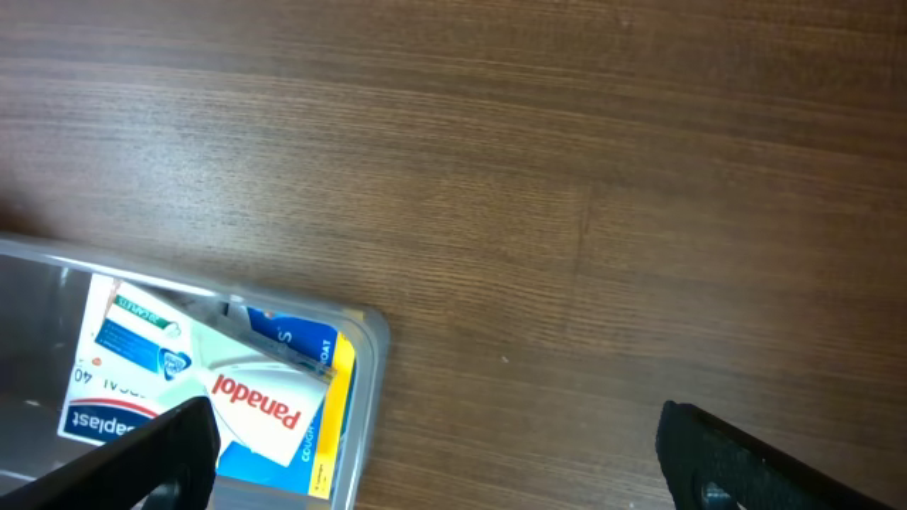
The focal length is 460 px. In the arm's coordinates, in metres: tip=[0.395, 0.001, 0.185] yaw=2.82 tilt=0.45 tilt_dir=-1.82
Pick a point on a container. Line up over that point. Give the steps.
Container: at (48, 268)
Going straight down, the gripper lands at: (460, 314)
Offset right in the image ≈ -0.280 m
Offset up in the image ≈ 0.026 m
Image right, in the arm's axes = (cos(yaw), sin(yaw)) = (cos(2.82), sin(2.82)) = (-0.949, 0.316)
Image up, in the arm's axes = (-sin(yaw), cos(yaw)) = (-0.316, -0.949)
Move = offset right × image right + offset up × image up = -0.280 × (-0.949, 0.316) + 0.026 × (-0.316, -0.949) = (0.258, -0.113) m
New position = tip + move = (0.395, 0.001) + (0.258, -0.113) = (0.653, -0.112) m
Length of the move = √(0.258² + (-0.113)²) = 0.282 m
Lined up to begin with (within 0.02 m)? 0.282 ≥ 0.02, so no
